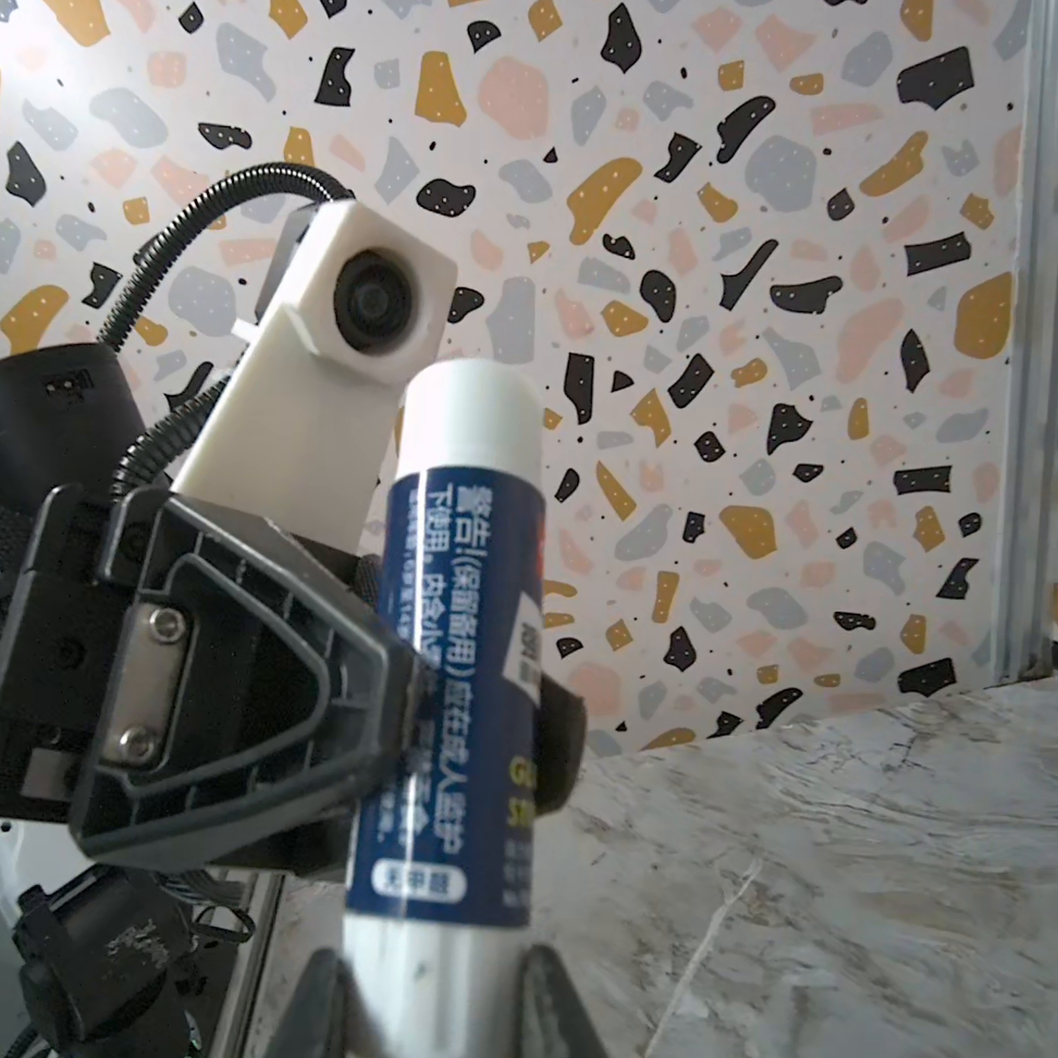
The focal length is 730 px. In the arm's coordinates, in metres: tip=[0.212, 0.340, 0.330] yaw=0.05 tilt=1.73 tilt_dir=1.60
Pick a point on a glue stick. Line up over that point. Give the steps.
Glue stick: at (439, 861)
Spot straight below the gripper: (425, 986)
Error right in the picture ≈ 0.005 m
Error up in the picture ≈ -0.001 m
Picture right, in the arm's axes = (cos(yaw), sin(yaw)) = (cos(0.05), sin(0.05)) = (0.999, 0.050)
Picture up, in the arm's axes = (-sin(yaw), cos(yaw)) = (-0.050, 0.999)
Move = error right × picture right + error up × picture up = 0.005 × (0.999, 0.050) + (-0.001) × (-0.050, 0.999) = (0.005, -0.001) m
New position = tip + move = (0.212, 0.340) + (0.005, -0.001) = (0.217, 0.339) m
Distance to move = √(0.005² + (-0.001)²) = 0.005 m
Lined up before moving (within 0.02 m)? 0.005 < 0.02, so yes
